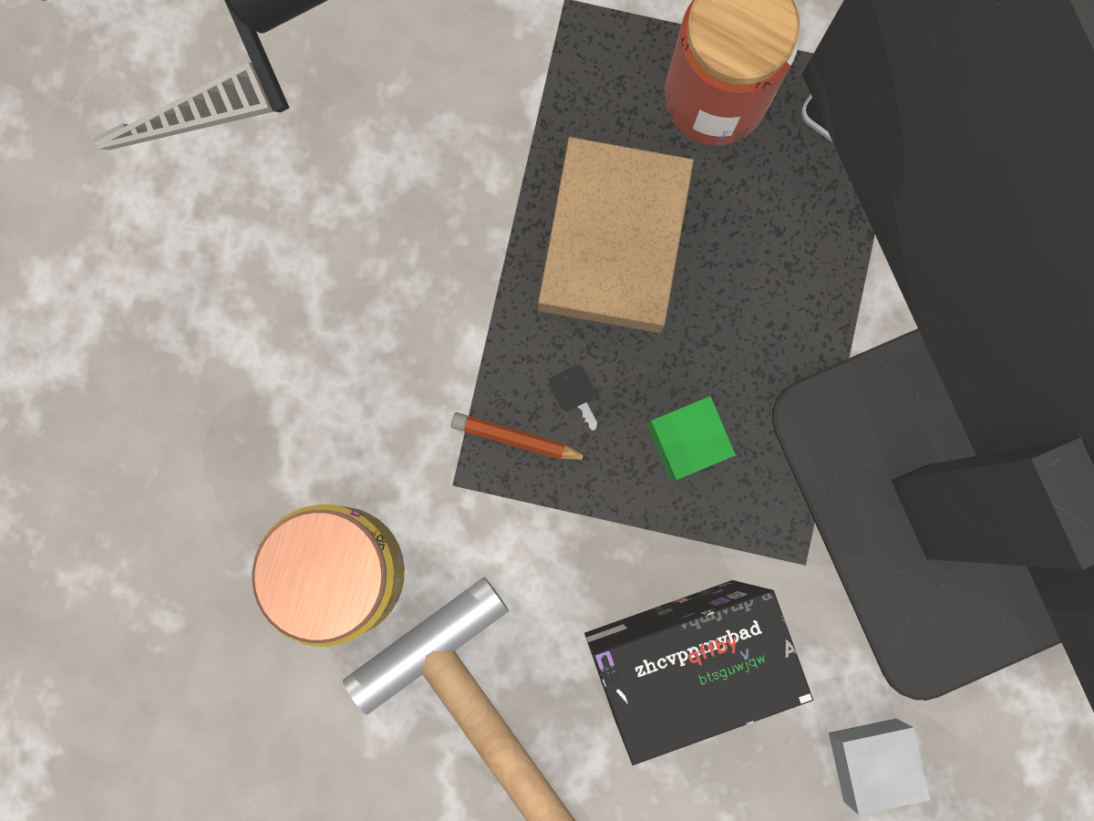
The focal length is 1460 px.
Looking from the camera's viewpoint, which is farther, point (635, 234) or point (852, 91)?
point (635, 234)

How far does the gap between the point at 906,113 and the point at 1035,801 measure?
469 millimetres

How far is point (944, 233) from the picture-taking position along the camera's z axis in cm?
73.7

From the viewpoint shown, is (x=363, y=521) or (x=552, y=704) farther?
(x=552, y=704)

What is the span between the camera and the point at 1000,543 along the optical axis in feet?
2.522

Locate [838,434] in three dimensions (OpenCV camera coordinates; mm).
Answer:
(187, 16, 941)

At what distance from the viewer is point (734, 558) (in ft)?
3.099

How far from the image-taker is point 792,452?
0.940 meters

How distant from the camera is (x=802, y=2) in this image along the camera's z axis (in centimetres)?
97.6

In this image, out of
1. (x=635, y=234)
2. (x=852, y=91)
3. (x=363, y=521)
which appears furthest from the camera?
(x=635, y=234)

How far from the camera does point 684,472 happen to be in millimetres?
909

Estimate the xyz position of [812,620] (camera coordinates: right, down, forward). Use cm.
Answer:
(17.1, 13.5, 94.1)

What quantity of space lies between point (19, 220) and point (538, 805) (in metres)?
0.506

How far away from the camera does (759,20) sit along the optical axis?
2.722ft

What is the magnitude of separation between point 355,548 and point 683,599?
0.214 metres

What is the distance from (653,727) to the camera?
76.8cm

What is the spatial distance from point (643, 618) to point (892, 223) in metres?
0.277

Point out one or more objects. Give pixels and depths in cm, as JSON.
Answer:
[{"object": "key", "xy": [574, 392], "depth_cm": 95.0}, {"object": "jar", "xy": [327, 574], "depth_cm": 84.8}]
